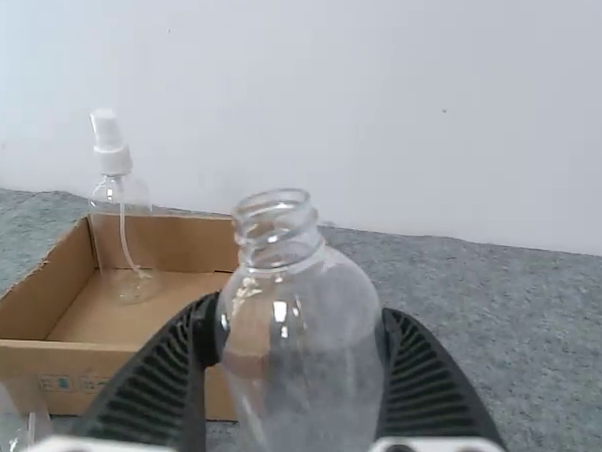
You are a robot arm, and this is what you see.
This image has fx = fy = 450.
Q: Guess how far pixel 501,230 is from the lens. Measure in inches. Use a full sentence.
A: Pixel 501,230 appears at a camera distance of 21.0 in.
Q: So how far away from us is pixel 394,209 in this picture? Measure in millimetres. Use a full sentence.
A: Pixel 394,209 sits 537 mm from the camera.
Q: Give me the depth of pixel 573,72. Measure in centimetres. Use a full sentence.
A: Pixel 573,72 appears at a camera distance of 43.8 cm.
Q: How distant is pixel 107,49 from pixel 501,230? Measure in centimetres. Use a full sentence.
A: In the real scene, pixel 501,230 and pixel 107,49 are separated by 48.7 cm, point to point.
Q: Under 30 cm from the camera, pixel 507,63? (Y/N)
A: N
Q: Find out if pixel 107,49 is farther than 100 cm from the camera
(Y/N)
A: N
